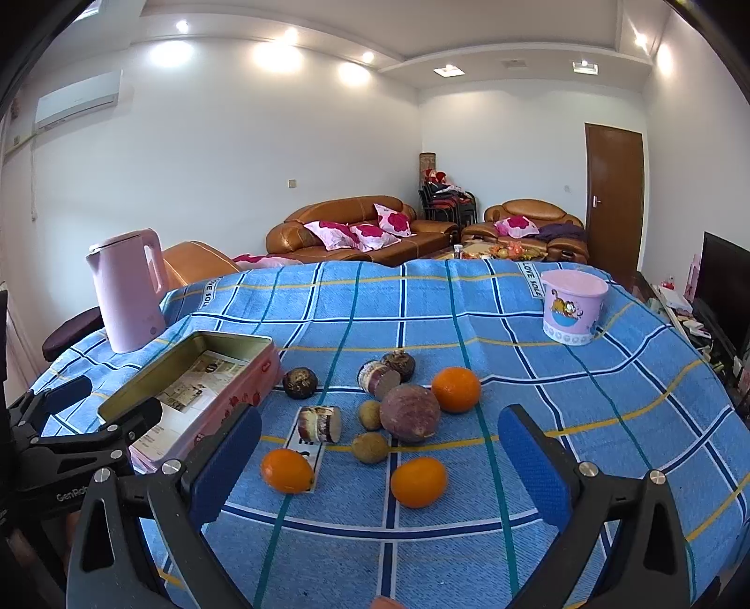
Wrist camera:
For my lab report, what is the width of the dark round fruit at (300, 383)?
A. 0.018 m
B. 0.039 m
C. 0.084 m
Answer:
B
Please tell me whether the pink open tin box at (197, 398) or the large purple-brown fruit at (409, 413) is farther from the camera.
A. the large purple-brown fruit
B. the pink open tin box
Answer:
B
